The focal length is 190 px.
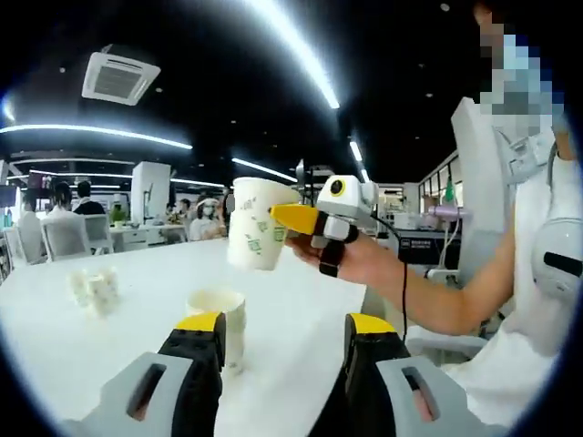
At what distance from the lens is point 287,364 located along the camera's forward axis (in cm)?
22.9

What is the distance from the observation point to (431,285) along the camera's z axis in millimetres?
241

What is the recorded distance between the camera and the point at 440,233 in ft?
7.013

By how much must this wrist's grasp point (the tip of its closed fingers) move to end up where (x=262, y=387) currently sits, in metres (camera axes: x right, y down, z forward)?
(-0.031, 0.152, 0.057)

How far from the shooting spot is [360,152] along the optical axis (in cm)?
433.0

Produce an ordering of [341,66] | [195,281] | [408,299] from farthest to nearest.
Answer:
[341,66]
[195,281]
[408,299]

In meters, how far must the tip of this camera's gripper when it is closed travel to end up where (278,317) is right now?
0.286

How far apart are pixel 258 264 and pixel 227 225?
1.921 meters

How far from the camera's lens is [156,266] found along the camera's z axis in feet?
2.129

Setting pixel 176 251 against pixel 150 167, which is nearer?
pixel 176 251

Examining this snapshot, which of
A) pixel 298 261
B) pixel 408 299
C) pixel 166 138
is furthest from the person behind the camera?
pixel 166 138

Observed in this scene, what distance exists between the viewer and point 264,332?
31.4 cm

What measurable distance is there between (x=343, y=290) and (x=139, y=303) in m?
0.549

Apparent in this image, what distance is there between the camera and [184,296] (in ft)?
1.409

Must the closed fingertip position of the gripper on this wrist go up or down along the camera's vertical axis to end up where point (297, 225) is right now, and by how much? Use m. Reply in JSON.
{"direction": "up", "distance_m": 0.053}

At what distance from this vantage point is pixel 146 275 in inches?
20.94

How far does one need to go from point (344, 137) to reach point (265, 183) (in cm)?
415.4

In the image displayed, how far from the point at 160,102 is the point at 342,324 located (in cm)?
348.1

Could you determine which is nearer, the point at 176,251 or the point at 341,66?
the point at 176,251

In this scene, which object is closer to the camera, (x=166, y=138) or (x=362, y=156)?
(x=166, y=138)

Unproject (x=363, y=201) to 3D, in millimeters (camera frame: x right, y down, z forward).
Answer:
(107, -38, 266)

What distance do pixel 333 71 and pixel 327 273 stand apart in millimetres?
2544

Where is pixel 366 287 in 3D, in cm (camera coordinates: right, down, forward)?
(23.2, 17.9, 52.9)

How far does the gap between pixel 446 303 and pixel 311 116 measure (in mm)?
3467

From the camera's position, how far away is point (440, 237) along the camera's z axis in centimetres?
213.4

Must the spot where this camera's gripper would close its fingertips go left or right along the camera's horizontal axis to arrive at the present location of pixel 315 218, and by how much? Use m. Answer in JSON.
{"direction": "right", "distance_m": 0.028}

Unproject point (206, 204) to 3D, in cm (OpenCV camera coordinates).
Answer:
(-85.9, -24.2, 185.6)
